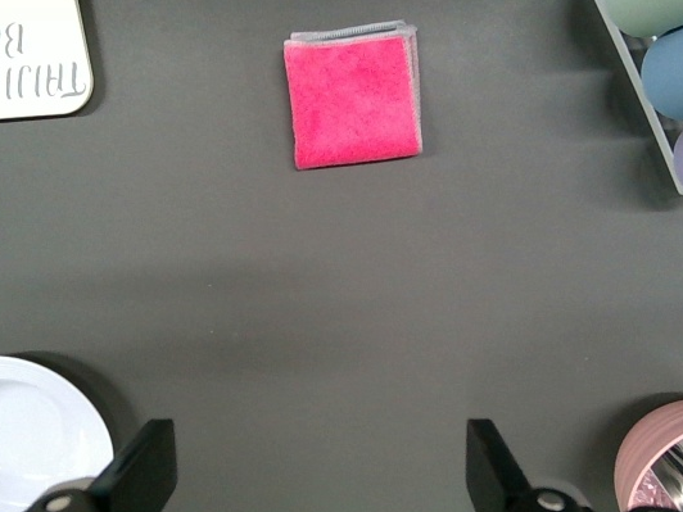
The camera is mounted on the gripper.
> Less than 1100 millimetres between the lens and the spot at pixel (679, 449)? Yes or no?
Yes
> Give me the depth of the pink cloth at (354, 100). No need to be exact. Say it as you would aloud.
Four hundred sixty-two millimetres
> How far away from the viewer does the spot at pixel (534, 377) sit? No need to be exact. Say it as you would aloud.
Five hundred thirty-seven millimetres
